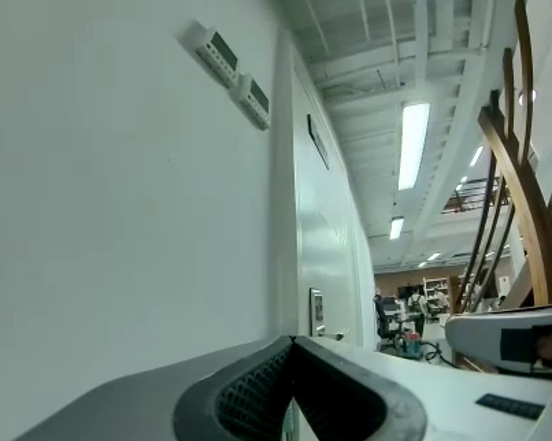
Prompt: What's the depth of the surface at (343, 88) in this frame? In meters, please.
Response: 1.455 m, roughly.

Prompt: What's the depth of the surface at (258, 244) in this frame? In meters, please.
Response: 0.324 m, roughly.

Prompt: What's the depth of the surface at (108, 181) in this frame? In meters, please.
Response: 0.139 m, roughly.

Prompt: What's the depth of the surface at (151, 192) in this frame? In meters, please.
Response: 0.174 m, roughly.

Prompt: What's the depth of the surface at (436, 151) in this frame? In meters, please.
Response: 2.091 m, roughly.

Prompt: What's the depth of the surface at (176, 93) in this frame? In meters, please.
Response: 0.213 m, roughly.

